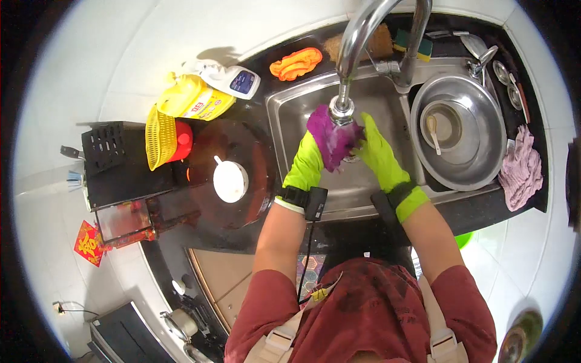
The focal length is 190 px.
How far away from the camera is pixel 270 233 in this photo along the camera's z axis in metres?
0.353

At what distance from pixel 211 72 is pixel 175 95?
12.4cm

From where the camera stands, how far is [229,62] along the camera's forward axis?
424 mm

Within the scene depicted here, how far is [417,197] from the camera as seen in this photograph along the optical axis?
311mm

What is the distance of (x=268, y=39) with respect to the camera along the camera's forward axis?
36.7cm

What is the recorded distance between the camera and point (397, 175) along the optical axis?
352mm

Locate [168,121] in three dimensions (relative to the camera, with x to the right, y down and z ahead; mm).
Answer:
(-434, -213, 493)

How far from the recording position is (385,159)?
1.183 ft

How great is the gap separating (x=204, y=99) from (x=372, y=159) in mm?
468

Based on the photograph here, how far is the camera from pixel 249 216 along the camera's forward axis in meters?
0.551

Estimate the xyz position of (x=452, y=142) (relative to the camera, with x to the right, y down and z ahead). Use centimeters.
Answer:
(48.9, -13.4, 42.2)

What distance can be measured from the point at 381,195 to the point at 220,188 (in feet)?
1.339

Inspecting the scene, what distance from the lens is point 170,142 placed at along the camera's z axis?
0.497 metres

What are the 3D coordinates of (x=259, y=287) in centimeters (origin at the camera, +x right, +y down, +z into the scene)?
(-6.4, 17.1, 27.2)

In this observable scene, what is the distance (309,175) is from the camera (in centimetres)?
39.4

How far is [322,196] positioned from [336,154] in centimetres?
10.5
